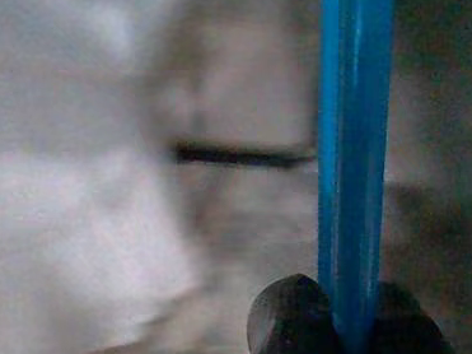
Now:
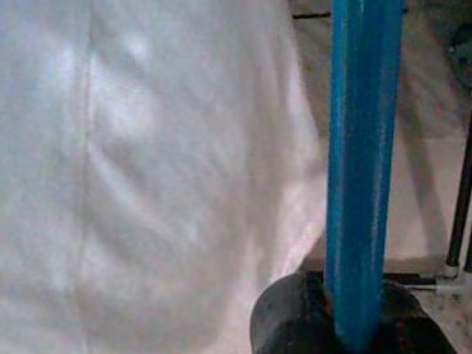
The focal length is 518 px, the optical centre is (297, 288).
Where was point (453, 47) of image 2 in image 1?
out of view
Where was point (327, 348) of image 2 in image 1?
on the gripper
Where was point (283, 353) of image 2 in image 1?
on the gripper
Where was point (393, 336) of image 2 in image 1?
on the gripper
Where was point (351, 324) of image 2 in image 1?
on the gripper
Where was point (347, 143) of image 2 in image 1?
on the gripper
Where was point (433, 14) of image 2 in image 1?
out of view
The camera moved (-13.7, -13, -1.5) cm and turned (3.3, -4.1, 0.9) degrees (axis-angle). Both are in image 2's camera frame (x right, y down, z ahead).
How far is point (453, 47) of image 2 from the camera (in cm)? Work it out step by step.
Same point in image 1: out of view, so can't triangulate
Depth ≈ 96.8 cm
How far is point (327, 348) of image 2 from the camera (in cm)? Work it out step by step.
Same point in image 1: it moves with the camera, so can't triangulate
Depth ≈ 7.0 cm
